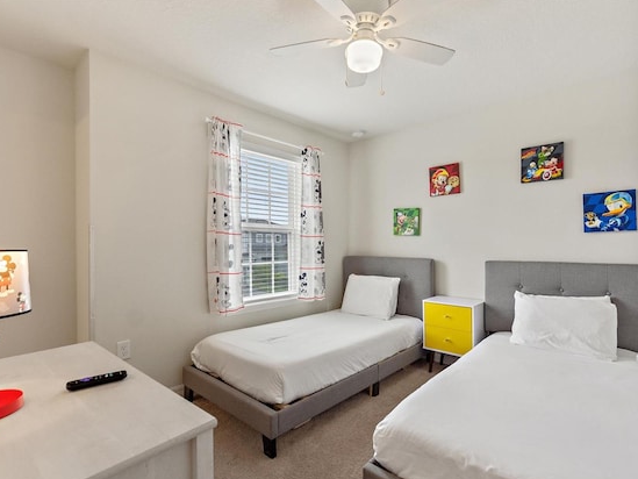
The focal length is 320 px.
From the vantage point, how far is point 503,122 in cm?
295

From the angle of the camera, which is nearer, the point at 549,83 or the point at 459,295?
the point at 549,83

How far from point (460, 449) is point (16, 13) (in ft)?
10.2

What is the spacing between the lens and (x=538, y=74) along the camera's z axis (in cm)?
245

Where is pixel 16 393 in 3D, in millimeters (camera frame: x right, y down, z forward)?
(-989, 504, 1056)

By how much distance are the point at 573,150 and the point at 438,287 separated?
1657 millimetres

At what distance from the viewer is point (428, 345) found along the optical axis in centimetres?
302

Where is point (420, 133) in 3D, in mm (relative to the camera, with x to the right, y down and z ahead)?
(1107, -1162, 3492)

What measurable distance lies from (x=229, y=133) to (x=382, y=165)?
6.05 ft

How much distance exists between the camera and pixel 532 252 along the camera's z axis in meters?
2.77

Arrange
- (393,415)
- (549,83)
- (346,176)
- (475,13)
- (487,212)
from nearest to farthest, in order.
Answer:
(393,415)
(475,13)
(549,83)
(487,212)
(346,176)

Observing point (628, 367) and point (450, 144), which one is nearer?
point (628, 367)

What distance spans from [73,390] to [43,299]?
1.58m

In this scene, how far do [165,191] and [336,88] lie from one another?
63.8 inches

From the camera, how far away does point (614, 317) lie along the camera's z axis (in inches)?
83.9

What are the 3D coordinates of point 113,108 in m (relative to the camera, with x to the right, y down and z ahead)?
(-1.45, -0.92, 2.27)

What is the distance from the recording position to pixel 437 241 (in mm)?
3351

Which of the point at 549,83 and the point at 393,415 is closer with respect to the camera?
the point at 393,415

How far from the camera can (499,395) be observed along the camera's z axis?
154 cm

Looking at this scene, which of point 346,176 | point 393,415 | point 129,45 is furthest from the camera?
point 346,176

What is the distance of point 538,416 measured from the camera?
53.3 inches

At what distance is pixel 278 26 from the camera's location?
75.6 inches

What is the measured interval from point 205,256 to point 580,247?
122 inches
